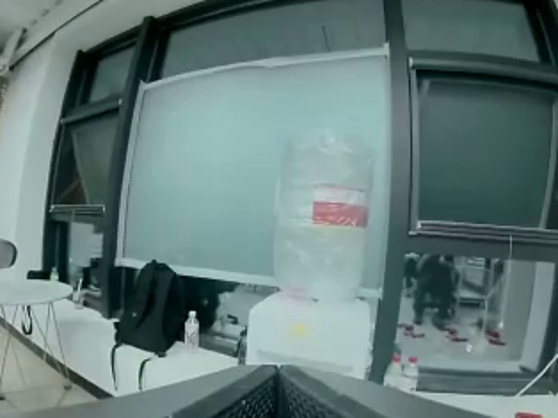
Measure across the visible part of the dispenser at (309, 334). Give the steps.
Actual size ≈ 30.1 cm
Opposite edges: (247, 328), (371, 340)
Size in pixels = √((371 - 247)² + (340 - 328)²) = 125 px
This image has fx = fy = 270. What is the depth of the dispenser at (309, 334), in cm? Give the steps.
Distance from the camera = focal length × actual size / size in pixels = 270 × 30.1 / 125 = 65.0 cm
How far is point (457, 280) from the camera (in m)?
1.103
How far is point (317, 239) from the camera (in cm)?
64.3
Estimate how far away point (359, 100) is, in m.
1.199
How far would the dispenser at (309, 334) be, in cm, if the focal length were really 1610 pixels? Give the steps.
Distance from the camera = focal length × actual size / size in pixels = 1610 × 30.1 / 125 = 387.7 cm
